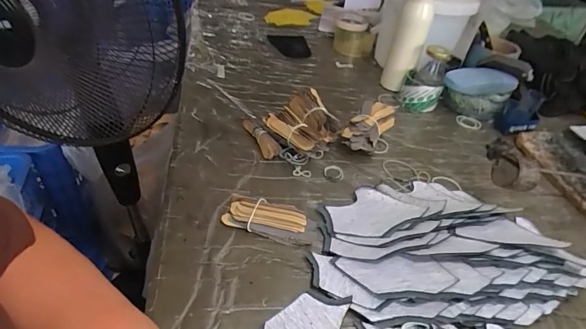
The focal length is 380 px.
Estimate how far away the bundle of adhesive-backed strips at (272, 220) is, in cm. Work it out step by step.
Edge pixels: (227, 208), (313, 235)
Real span ≈ 11.8 cm
Apparent span = √((313 − 227)² + (235 − 208)²) = 90 px
Distance from the camera = focal length × real span ÷ apparent span = 380 × 11.8 ÷ 90 = 49.8 cm
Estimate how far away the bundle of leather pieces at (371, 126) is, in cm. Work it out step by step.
Edge pixels: (385, 103), (352, 150)
Real span ≈ 10.4 cm
Apparent span = √((385 − 352)² + (150 − 103)²) = 57 px
Distance from the camera = focal length × real span ÷ apparent span = 380 × 10.4 ÷ 57 = 69.3 cm
